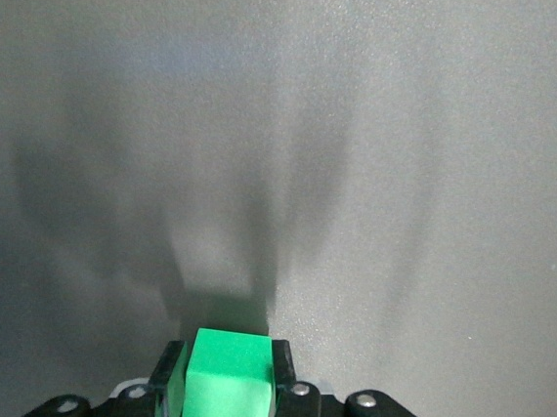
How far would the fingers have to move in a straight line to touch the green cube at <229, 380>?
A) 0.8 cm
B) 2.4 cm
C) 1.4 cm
B)
